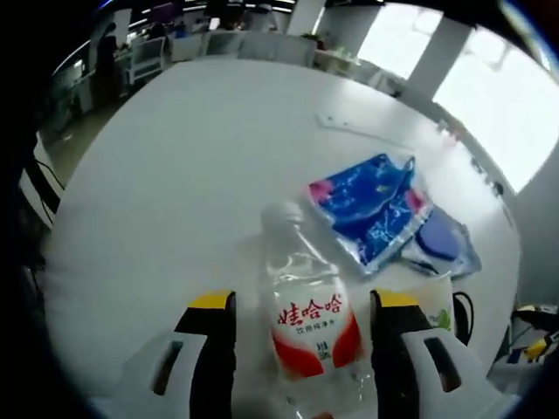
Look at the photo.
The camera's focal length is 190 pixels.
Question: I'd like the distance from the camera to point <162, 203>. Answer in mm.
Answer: Somewhere near 149 mm.

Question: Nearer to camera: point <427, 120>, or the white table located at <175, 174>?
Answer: The white table located at <175, 174> is nearer.

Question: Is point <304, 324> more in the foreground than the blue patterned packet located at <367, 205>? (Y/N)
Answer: Y

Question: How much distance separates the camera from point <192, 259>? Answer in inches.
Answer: It's about 5.2 in away.

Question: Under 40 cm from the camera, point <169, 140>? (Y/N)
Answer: Y

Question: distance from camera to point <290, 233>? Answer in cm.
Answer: The camera is 12.1 cm from point <290, 233>.

